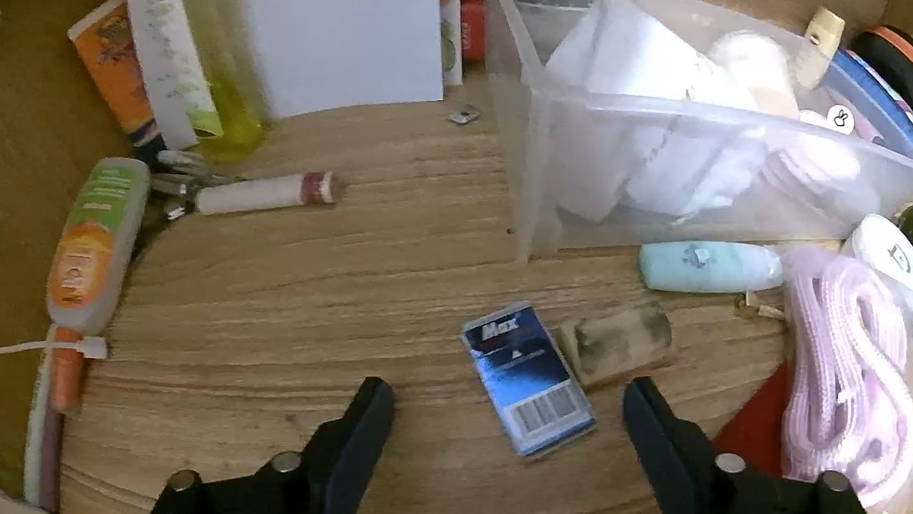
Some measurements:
To pick up the dirty tan eraser block at (601, 348), how wide is it across in centimeters?
=> ~2.1 centimetres.
Estimate depth: the dirty tan eraser block at (601, 348). Use centimeters.
=> ~12.8 centimetres.
